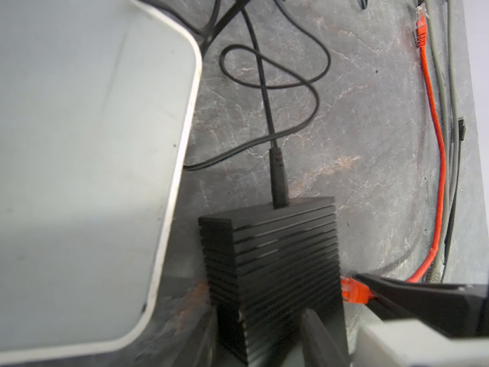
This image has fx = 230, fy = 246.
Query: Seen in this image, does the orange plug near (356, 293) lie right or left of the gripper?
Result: right
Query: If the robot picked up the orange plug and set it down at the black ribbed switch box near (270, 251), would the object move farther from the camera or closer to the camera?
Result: closer
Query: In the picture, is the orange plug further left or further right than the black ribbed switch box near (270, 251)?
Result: right
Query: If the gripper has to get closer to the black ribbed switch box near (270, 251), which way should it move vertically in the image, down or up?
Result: up
